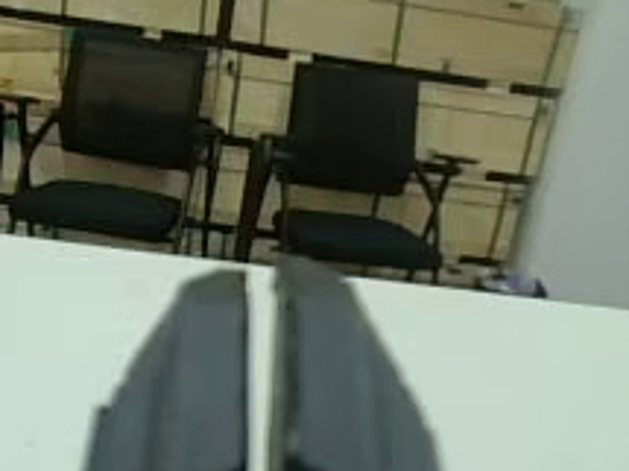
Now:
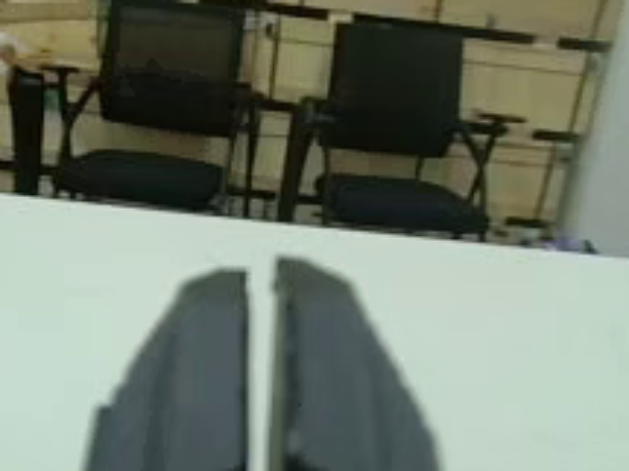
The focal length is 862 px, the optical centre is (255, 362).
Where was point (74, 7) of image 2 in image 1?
[37, 39]
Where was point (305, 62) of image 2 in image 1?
[265, 100]
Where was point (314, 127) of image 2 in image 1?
[272, 163]
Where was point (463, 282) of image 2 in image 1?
[392, 323]
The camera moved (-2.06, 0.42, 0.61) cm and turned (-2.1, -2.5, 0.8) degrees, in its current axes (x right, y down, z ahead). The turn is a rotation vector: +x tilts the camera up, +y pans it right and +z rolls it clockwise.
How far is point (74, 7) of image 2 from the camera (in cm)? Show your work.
Match in image 1: (37, 39)
Lens distortion: small
With the camera's turn undone = (37, 39) rotated by (2.1, 2.5, -0.8) degrees = (69, 9)
Disparity in x = 69 - 74 = -5 px, too small to triangulate
Depth ≈ 294.0 cm
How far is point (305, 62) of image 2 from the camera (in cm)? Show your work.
Match in image 1: (265, 100)
Lens distortion: small
With the camera's turn undone = (265, 100) rotated by (2.1, 2.5, -0.8) degrees = (299, 64)
Disparity in x = 299 - 305 = -6 px, too small to triangulate
Depth ≈ 286.9 cm
